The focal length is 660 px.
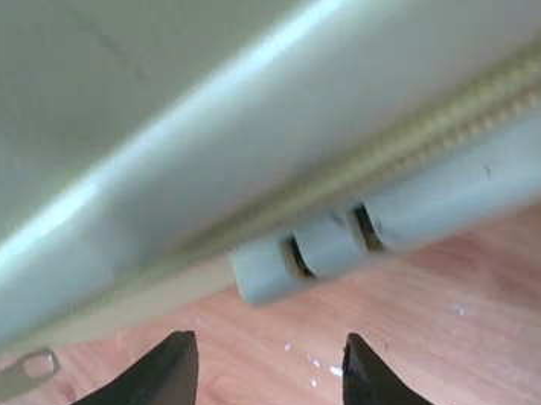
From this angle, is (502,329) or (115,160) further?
(502,329)

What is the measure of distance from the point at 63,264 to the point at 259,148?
0.04 m

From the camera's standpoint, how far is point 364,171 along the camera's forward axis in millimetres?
91

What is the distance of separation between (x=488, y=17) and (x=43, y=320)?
87 mm

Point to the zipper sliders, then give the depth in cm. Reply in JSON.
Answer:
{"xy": [329, 244], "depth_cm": 11.3}

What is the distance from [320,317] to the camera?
239 millimetres

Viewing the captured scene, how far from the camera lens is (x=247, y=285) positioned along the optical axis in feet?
0.42

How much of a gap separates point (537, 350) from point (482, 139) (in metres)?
0.12

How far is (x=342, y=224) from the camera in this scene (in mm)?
111

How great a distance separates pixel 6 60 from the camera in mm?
74

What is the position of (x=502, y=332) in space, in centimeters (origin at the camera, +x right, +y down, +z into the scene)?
(6.9, 3.9, 19.0)

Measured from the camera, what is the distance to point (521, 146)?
0.296 feet

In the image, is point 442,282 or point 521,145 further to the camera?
point 442,282

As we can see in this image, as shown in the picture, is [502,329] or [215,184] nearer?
[215,184]

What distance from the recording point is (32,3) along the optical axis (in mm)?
69

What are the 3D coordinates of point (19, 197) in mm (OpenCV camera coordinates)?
(-35, -1, 93)

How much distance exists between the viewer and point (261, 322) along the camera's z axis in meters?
0.26

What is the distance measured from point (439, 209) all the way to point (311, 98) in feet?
0.11
